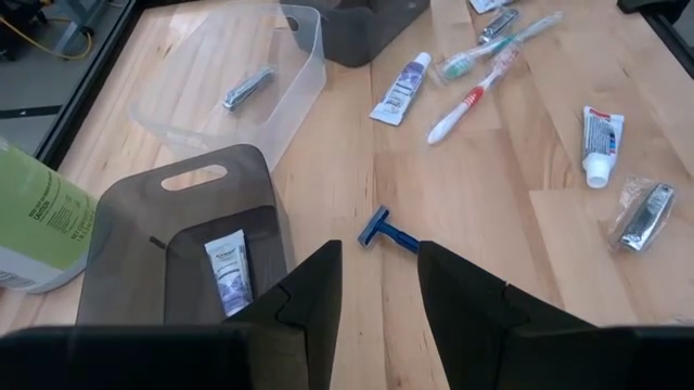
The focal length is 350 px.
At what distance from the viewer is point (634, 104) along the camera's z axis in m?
0.355

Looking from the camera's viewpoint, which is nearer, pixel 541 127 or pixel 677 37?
pixel 541 127

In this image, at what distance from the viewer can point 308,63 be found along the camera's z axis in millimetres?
375

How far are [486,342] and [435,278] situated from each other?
0.084 feet

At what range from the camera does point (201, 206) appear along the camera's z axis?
0.329m

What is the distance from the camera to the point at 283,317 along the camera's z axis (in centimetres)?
6.2

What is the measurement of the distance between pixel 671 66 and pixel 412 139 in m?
0.292

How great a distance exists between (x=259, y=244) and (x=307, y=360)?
0.273 meters

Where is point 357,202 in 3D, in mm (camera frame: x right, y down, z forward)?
(7, 3, 338)

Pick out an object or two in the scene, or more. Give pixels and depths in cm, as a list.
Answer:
- white tube (229, 272): 29.2 cm

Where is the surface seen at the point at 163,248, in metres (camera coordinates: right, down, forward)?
(-0.178, 0.048, 0.333)

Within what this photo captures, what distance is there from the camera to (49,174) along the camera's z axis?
1.006ft

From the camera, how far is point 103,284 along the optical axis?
0.255 m

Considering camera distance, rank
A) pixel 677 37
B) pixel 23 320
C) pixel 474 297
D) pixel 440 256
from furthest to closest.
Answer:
pixel 677 37, pixel 23 320, pixel 440 256, pixel 474 297

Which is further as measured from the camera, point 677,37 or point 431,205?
point 677,37

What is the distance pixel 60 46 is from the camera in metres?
2.284

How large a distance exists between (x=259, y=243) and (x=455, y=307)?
0.272 metres

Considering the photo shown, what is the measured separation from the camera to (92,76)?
490 mm
